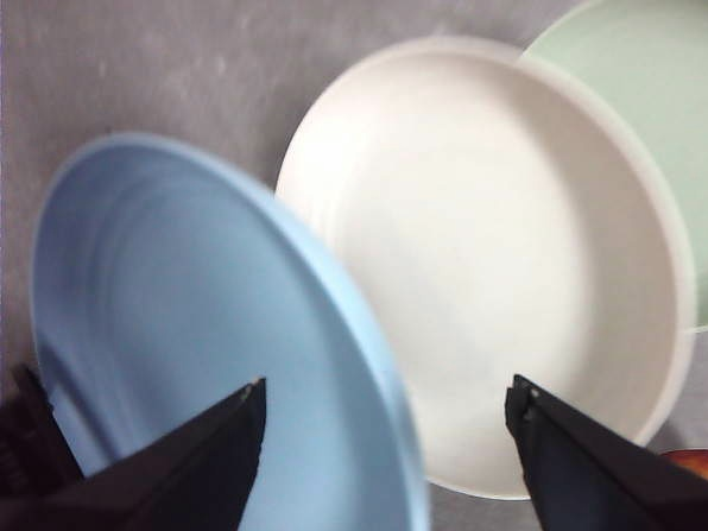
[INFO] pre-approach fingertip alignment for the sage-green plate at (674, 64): 16.5 centimeters right and 8.2 centimeters up.
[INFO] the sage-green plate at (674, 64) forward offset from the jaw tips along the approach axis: 22.4 centimeters.
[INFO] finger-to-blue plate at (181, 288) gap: 11.6 centimeters.
